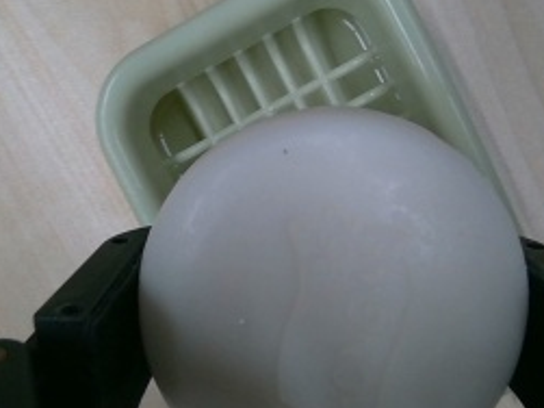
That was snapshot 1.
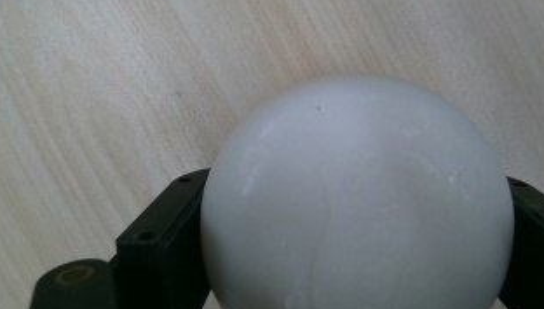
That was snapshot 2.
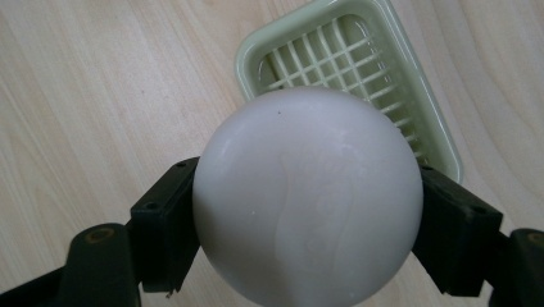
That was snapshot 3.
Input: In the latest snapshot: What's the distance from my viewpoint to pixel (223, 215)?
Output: 7.2 cm
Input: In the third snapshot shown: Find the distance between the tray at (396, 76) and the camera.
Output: 14.3 cm
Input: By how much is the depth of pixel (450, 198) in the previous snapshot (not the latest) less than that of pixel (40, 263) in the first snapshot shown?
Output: 9.3 cm
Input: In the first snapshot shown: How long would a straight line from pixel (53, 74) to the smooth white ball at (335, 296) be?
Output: 12.8 cm
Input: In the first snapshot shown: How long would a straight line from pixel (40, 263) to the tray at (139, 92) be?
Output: 7.6 cm
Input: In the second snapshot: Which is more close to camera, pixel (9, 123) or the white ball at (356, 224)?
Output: the white ball at (356, 224)
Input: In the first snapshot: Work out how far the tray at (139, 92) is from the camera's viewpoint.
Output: 12.0 cm
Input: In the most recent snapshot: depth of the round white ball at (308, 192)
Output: 6.9 cm
